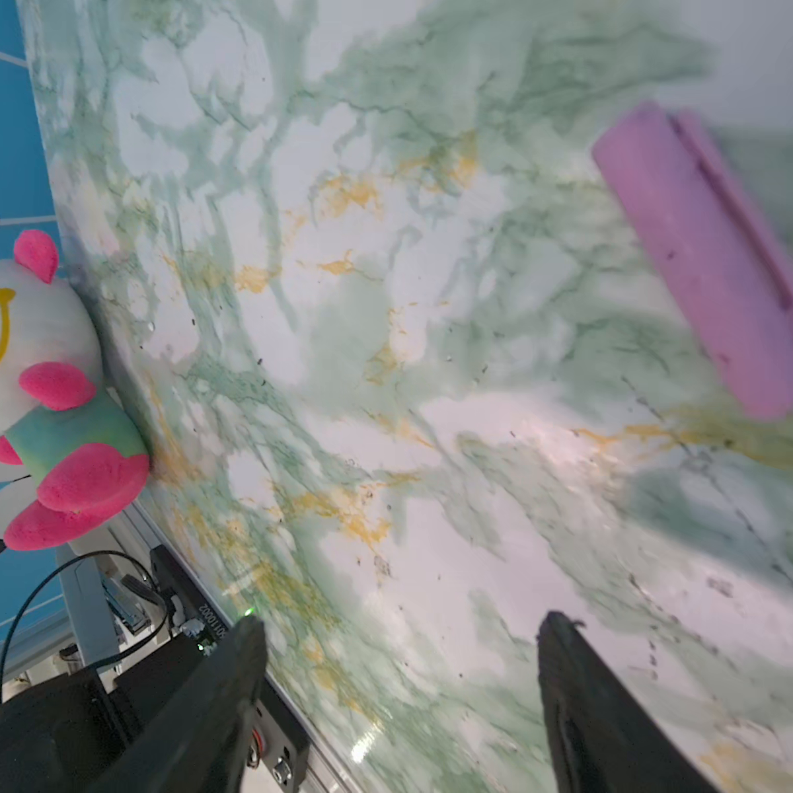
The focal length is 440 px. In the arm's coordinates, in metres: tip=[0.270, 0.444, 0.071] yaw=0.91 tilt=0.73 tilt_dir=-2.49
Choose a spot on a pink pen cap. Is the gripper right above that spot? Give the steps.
Pink pen cap: at (730, 273)
Going straight down, the gripper lands at: (512, 518)
Offset right in the picture ~ 0.043 m
Offset up in the picture ~ 0.070 m
Picture right, in the arm's axes = (cos(yaw), sin(yaw)) = (cos(0.91), sin(0.91)) = (0.614, 0.790)
Picture up, in the arm's axes = (-sin(yaw), cos(yaw)) = (-0.790, 0.614)
Move = offset right * picture right + offset up * picture up = 0.043 * (0.614, 0.790) + 0.070 * (-0.790, 0.614) = (-0.029, 0.077) m
New position = tip + move = (0.270, 0.444) + (-0.029, 0.077) = (0.241, 0.521) m
Length of the move = sqrt((-0.029)**2 + 0.077**2) = 0.082 m
Lined up (within 0.02 m)? 0.082 >= 0.02, so no
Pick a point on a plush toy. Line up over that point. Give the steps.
Plush toy: at (21, 334)
Going straight down, the gripper lands at: (512, 518)
Offset right in the picture ~ -0.322 m
Offset up in the picture ~ 0.022 m
Picture right, in the arm's axes = (cos(yaw), sin(yaw)) = (cos(0.91), sin(0.91)) = (0.614, 0.790)
Picture up, in the arm's axes = (-sin(yaw), cos(yaw)) = (-0.790, 0.614)
Move = offset right * picture right + offset up * picture up = -0.322 * (0.614, 0.790) + 0.022 * (-0.790, 0.614) = (-0.215, -0.241) m
New position = tip + move = (0.270, 0.444) + (-0.215, -0.241) = (0.055, 0.203) m
Length of the move = sqrt((-0.215)**2 + (-0.241)**2) = 0.323 m
Lined up before the move (within 0.02 m)? 0.323 >= 0.02, so no
